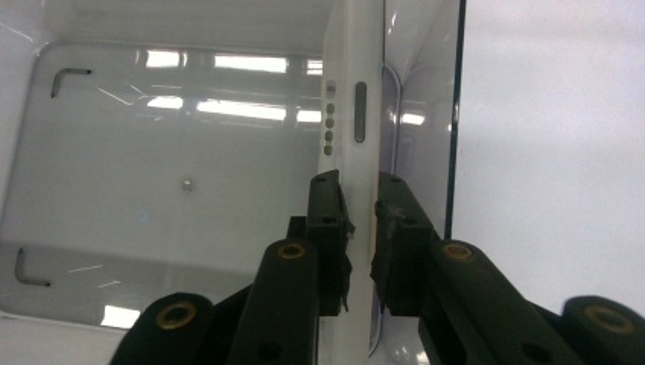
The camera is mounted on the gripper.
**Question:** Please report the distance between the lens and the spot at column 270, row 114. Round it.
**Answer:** Roughly 19 cm.

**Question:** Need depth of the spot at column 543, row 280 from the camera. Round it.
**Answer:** It's 17 cm away.

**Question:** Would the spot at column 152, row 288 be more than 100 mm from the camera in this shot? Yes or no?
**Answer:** yes

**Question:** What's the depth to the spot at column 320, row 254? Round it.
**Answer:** Close to 8 cm.

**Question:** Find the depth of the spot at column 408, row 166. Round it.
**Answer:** Around 18 cm.

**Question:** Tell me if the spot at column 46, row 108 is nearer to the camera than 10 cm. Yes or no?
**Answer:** no

